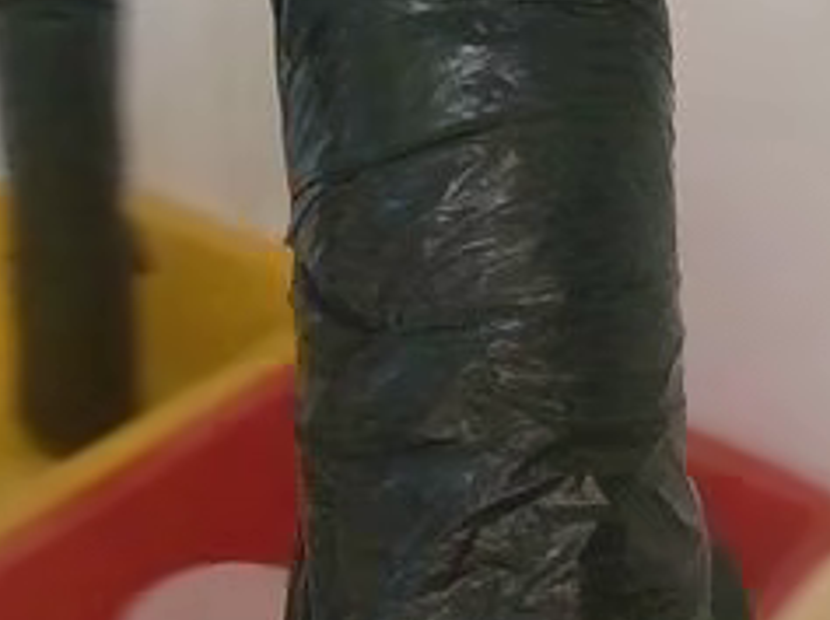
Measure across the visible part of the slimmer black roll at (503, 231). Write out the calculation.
True size ≈ 3.8 cm
Opposite edges: (296, 244), (673, 222)
Size in pixels = √((673 - 296)² + (244 - 222)²) = 378 px
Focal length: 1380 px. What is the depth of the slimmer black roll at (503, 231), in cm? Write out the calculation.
Distance from the camera = focal length × true size / size in pixels = 1380 × 3.8 / 378 = 13.9 cm
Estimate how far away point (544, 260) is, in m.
0.129
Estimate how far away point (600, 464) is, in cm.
13.0
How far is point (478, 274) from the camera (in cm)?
12.8
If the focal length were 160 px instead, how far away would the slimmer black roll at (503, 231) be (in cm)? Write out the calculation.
Distance from the camera = focal length × true size / size in pixels = 160 × 3.8 / 378 = 1.6 cm
